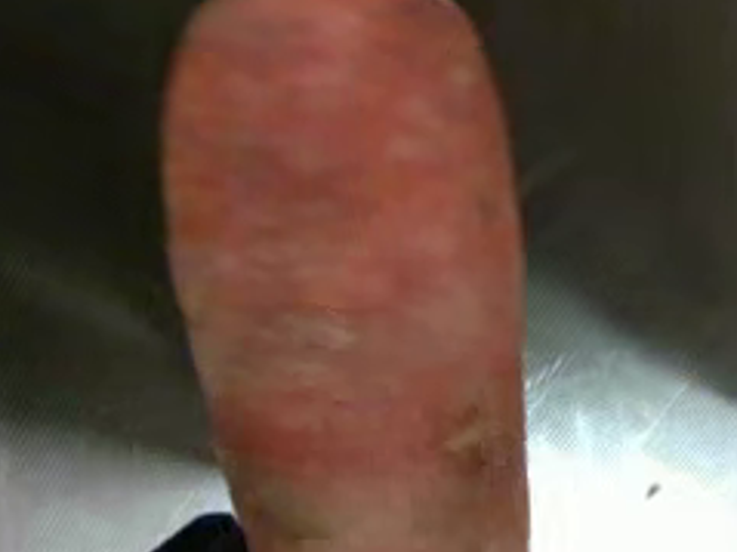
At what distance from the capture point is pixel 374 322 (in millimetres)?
80

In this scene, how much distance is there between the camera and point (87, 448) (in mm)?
114

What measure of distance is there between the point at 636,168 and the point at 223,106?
42 millimetres

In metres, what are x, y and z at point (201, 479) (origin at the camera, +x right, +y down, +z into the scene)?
(-0.017, 0.022, 0.114)

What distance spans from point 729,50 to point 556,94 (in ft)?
0.057

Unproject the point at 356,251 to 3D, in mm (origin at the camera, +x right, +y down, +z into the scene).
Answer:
(-1, -2, 78)

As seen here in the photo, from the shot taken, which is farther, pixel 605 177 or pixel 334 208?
pixel 605 177

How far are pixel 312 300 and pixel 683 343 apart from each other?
4.5 cm

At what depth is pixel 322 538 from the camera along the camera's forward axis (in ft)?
0.294

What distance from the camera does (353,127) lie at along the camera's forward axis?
0.076 metres

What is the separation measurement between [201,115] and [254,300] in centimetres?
1.5

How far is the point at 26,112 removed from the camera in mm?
100

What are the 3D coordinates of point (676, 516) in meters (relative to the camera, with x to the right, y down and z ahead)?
(0.035, 0.028, 0.113)

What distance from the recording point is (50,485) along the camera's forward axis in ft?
0.379

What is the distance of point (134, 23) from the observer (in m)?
0.096

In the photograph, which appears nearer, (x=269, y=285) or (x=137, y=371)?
(x=269, y=285)

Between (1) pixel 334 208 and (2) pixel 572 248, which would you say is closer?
(1) pixel 334 208

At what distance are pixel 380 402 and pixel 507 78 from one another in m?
0.034

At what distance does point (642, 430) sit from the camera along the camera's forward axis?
10.9 cm

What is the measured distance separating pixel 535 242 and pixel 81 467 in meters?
0.054

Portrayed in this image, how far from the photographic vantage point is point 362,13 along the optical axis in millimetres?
77
